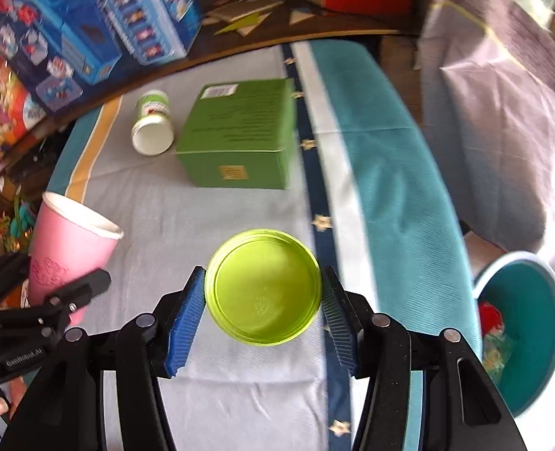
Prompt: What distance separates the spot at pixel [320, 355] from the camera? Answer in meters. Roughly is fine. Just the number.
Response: 0.18

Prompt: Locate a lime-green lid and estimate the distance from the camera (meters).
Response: [263, 285], 0.12m

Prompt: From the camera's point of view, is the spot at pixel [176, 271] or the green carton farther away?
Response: spot at pixel [176, 271]

